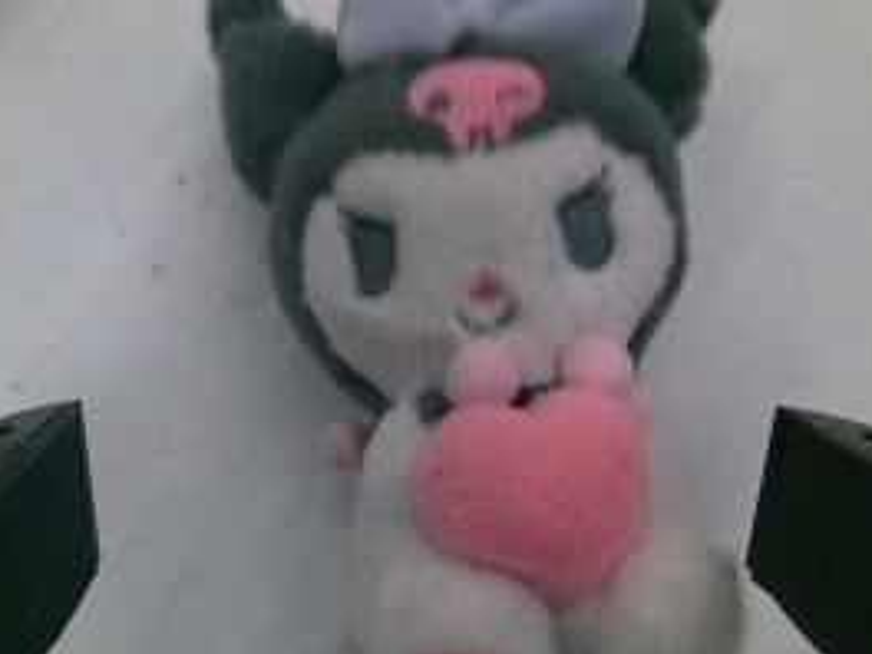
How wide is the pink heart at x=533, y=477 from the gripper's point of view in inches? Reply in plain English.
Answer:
The width of the pink heart at x=533, y=477 is 1 inch.
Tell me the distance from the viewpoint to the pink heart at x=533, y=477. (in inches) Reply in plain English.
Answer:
In camera coordinates, the pink heart at x=533, y=477 has a depth of 3 inches.
